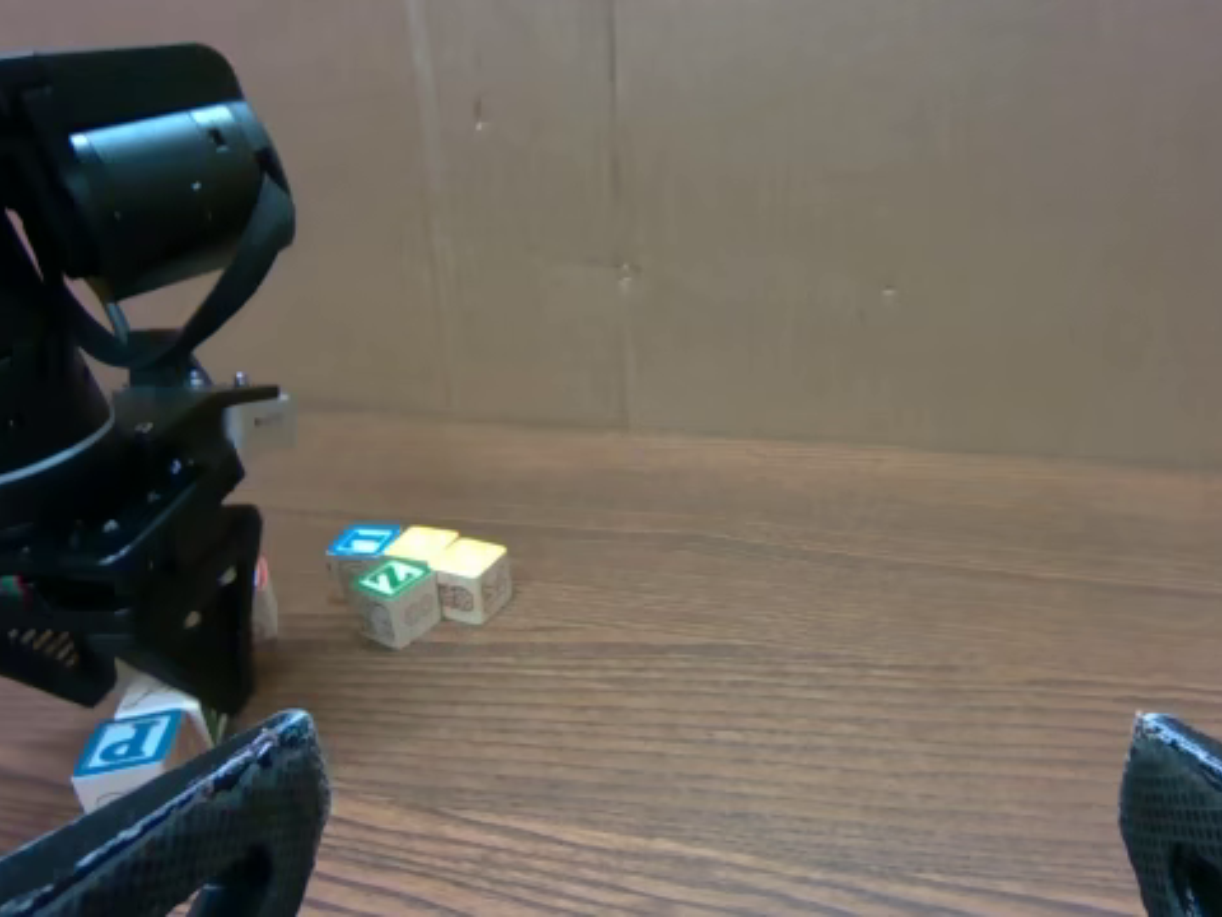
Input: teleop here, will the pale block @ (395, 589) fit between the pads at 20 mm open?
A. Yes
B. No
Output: B
